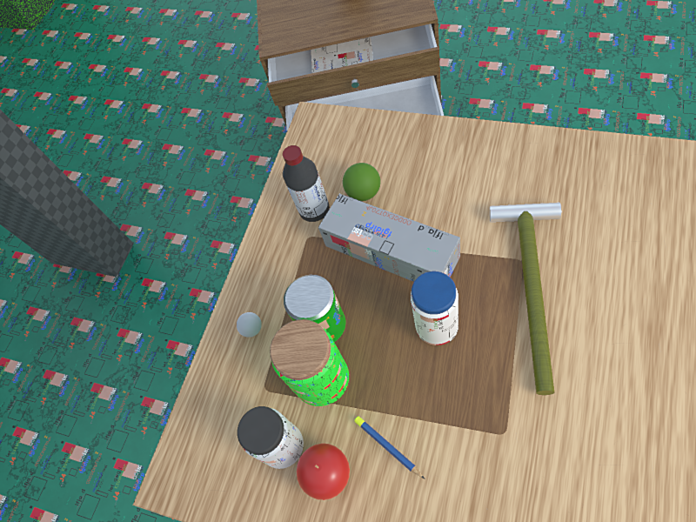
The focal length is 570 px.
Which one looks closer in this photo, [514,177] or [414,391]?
[414,391]

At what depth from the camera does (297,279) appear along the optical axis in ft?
2.74

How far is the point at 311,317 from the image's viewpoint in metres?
0.80

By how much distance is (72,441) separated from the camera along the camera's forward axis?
1891 millimetres

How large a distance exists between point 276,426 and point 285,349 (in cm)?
9.9

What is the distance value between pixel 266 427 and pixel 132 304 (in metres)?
1.53

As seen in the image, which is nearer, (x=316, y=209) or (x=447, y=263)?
(x=447, y=263)

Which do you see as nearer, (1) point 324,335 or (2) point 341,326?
(1) point 324,335

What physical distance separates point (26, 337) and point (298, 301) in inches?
68.13

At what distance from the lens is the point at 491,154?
101.7cm

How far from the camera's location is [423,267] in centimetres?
86.1

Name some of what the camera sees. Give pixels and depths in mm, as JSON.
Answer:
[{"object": "jar", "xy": [309, 362], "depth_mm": 737}, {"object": "hammer", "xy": [532, 282], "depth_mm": 863}, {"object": "box", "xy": [388, 239], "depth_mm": 894}, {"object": "bottle", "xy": [304, 184], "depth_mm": 920}]

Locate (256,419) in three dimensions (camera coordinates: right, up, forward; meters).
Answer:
(-0.120, -0.207, 0.744)

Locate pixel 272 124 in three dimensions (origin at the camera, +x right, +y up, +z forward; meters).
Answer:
(-0.317, 0.574, 2.410)

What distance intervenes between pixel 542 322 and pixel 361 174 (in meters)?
0.38

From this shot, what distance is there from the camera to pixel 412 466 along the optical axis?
2.570 ft

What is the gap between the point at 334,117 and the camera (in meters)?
1.12

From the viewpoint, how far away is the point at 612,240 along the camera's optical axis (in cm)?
90.1
